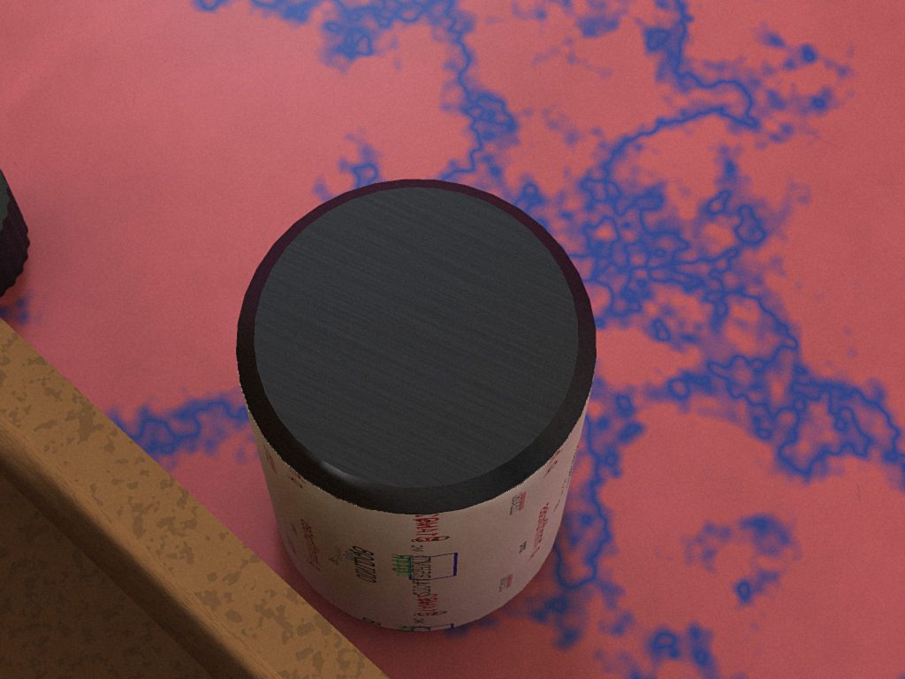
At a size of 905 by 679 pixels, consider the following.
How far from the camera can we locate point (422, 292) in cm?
38.1

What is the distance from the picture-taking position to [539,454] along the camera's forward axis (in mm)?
371

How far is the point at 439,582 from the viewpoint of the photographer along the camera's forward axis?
0.419 meters

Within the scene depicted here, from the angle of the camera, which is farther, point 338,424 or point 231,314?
point 231,314

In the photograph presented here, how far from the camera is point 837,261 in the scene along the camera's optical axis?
506 mm

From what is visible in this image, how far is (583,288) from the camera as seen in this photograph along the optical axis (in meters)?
0.386

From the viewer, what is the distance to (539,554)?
0.450 m

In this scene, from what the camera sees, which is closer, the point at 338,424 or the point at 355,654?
the point at 355,654

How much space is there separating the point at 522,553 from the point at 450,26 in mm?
174

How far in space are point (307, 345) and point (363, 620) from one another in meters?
0.109

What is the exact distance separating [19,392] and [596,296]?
0.616ft

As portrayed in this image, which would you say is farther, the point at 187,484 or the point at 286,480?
the point at 187,484

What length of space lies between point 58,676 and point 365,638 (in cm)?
7.6

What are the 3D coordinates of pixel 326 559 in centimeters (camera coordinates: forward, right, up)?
(42.3, -2.9, -5.0)

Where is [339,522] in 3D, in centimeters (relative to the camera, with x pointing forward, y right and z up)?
(38.5, -2.3, -3.8)

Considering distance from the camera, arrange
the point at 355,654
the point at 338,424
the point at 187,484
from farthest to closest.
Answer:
the point at 187,484 → the point at 338,424 → the point at 355,654

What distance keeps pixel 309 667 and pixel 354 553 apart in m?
0.064

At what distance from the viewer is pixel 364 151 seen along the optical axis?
20.36 inches

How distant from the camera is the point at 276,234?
507 mm

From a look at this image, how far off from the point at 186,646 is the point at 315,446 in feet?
0.342

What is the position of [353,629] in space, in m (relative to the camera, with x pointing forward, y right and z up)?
(0.467, -0.025, -0.073)

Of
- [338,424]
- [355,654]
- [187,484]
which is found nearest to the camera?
[355,654]

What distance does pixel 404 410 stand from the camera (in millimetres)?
372
